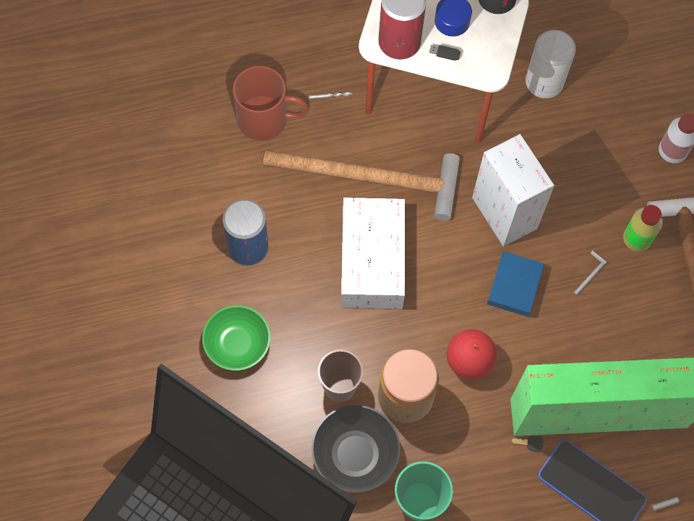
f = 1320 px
Prompt: how far apart pixel [470, 79] and the box near [604, 396]
Use feet.
Response: About 1.7 feet

Prompt: How far is the bottle near [678, 139] from where the picture was taken? Use feet.
Response: About 7.0 feet

Prompt: What distance separates pixel [356, 386] from the camera? Use feet.
Response: About 6.4 feet

Prompt: How far does the box near [604, 396] lie from the point of view of this shot? Use feet.
Response: About 6.1 feet

Prompt: what is distance of pixel [154, 425] to the camera
Use feet.
Response: About 6.5 feet

Prompt: Where along the depth axis is pixel [470, 79], counting from the camera? Use feet.
Response: About 6.6 feet

Prompt: I'm wondering how far the bottle near [678, 139] is from pixel [356, 386]. Use feet.
Response: About 2.2 feet

Prompt: How far back from the lens is pixel [38, 119]? Use feet.
Response: About 7.3 feet

